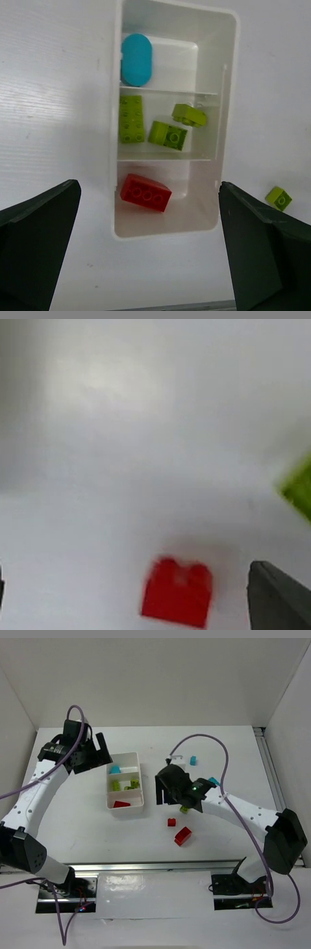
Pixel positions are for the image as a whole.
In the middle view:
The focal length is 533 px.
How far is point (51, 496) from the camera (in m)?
0.28
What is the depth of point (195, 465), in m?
0.26
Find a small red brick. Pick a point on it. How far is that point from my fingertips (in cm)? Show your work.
Where the fingertips would meet: pixel (122, 572), depth ≈ 14.9 cm
Small red brick: pixel (177, 592), depth ≈ 24.4 cm
Ahead = object depth − fingertip depth = 24.4 − 14.9 = 9.5 cm
Right of the fingertips ≈ 2.2 cm
Down from the fingertips ≈ 2.1 cm
Total distance = √(ahead² + right² + down²) = √(9.5² + 2.2² + 2.1²) = 10.0 cm
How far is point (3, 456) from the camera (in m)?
0.28
